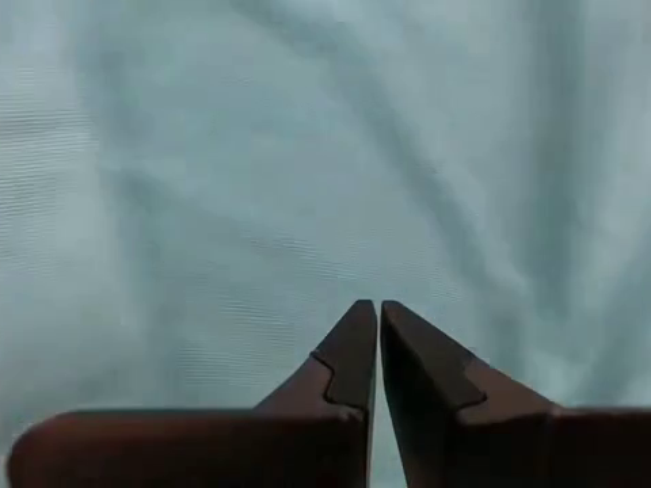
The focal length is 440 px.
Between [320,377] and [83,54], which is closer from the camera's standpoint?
[320,377]

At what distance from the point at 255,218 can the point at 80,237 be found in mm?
60

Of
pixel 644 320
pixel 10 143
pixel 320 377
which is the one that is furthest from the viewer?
pixel 644 320

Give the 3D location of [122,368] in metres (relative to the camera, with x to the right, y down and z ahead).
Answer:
(-0.071, 0.044, 0.156)

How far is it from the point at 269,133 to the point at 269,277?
5.4cm

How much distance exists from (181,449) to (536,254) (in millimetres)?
191

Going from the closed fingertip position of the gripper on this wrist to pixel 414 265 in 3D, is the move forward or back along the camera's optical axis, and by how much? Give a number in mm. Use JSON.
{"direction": "forward", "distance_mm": 71}

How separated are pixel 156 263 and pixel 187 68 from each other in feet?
0.230

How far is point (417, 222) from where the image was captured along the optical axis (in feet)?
0.589

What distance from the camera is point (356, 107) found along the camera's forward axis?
171 mm

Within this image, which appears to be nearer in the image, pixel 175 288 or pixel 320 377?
pixel 320 377

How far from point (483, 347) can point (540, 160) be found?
0.087 meters

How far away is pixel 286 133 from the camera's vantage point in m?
0.166

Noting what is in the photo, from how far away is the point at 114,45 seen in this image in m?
0.152

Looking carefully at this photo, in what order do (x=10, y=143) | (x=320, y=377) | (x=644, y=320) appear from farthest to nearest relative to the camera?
(x=644, y=320) > (x=10, y=143) > (x=320, y=377)

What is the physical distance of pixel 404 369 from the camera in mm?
80

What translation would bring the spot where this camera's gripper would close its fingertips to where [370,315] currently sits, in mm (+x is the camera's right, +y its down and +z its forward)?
(-4, -5, -14)

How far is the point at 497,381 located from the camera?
0.065m

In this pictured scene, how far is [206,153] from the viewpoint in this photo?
160 millimetres

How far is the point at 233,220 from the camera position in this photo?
16.3cm

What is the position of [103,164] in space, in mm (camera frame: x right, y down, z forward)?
(-76, -27, 153)

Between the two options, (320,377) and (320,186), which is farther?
(320,186)

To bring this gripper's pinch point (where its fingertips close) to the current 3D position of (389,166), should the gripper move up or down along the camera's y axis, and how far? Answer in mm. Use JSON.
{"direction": "up", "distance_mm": 51}

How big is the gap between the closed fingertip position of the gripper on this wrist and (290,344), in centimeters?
7.1

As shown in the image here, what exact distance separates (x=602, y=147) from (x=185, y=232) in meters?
0.188

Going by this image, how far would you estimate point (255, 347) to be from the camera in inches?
6.60

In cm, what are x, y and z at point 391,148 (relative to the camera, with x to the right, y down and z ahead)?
(2.6, -3.8, 17.5)
